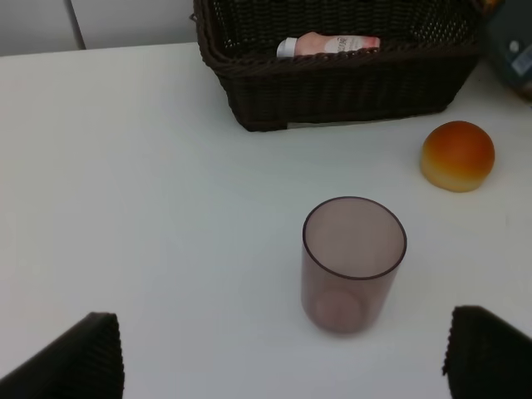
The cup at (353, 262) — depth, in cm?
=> About 39.4 cm
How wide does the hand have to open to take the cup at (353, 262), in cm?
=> About 6.5 cm
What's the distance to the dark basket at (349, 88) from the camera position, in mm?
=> About 494 mm
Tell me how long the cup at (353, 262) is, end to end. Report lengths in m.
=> About 0.103 m
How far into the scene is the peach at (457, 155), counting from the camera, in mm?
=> About 457 mm
